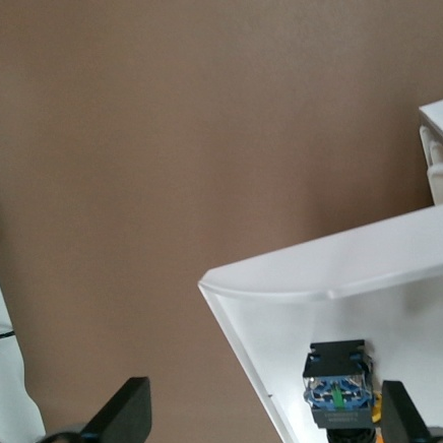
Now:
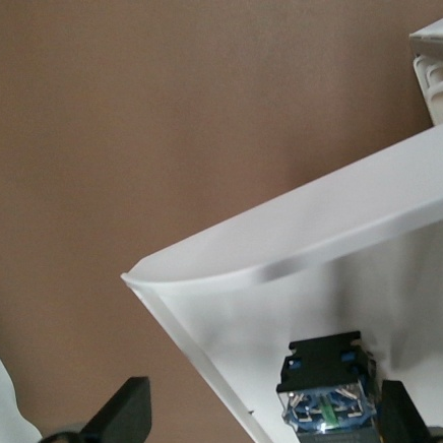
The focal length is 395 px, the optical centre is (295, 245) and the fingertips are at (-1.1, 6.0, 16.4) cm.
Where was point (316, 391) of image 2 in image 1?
[331, 379]
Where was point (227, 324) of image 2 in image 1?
[263, 326]
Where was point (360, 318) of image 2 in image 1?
[365, 330]
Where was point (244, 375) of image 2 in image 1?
[270, 366]
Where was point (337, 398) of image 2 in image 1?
[345, 385]
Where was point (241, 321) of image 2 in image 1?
[276, 325]
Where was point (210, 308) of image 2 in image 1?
[254, 313]
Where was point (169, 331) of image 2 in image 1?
[223, 328]
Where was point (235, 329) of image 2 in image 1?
[269, 331]
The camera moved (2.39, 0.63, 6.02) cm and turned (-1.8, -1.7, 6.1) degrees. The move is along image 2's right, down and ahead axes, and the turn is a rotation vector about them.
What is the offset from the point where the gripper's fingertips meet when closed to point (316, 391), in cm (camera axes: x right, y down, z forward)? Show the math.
Match in image 1: (331, 379)
Lens distortion: small
With the camera's turn undone = (331, 379) rotated by (1.8, 1.7, -6.1) degrees = (356, 361)
Disparity in x = 356 - 316 = 40 px
Pixels from centre = 356 - 295 = 61 px
Depth = (focal length * move right - pixels from centre * move ahead) / disparity = (395 * 2.39 - 61 * 6.02) / 40 = (944.05 - 367.22) / 40 = 576.83 / 40 = 14.4 cm
Right of the camera = (x - centre x) * depth / focal length = (316 - 295) * 14.4 / 395 = 0.8 cm
Down from the camera = (y - centre y) * depth / focal length = (391 - 245) * 14.4 / 395 = 5.3 cm
From the fingertips = (right, down, depth) - fingertips = (0.8, 5.3, 14.4) - (-1.1, 6.0, 16.4) = (1.9, -0.7, -2.0) cm
Between the fingers? yes
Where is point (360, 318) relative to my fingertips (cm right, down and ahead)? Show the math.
Match in image 1: (365, 330)
Lens distortion: small
With the camera's turn undone = (365, 330) rotated by (1.8, 1.7, -6.1) degrees = (385, 309)
Disparity in x = 385 - 360 = 25 px
Pixels from centre = 385 - 295 = 90 px
Depth = (focal length * move right - pixels from centre * move ahead) / disparity = (395 * 2.39 - 90 * 6.02) / 25 = (944.05 - 541.8) / 25 = 402.25 / 25 = 16.1 cm
Right of the camera = (x - centre x) * depth / focal length = (360 - 295) * 16.1 / 395 = 2.6 cm
Down from the camera = (y - centre y) * depth / focal length = (318 - 245) * 16.1 / 395 = 3.0 cm
From the fingertips = (right, down, depth) - fingertips = (2.6, 3.0, 16.1) - (-1.1, 6.0, 16.4) = (3.7, -3.0, -0.3) cm
Between the fingers? no
